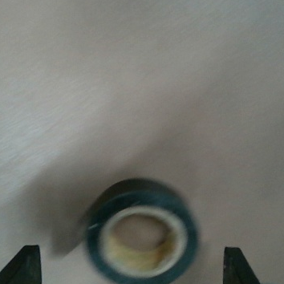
The gripper's vertical error to the tape roll at 142,233, expressed in its own frame, is 1.9 centimetres up.
The lateral move that lines the hand up with the tape roll at 142,233 is 0.6 centimetres to the right.
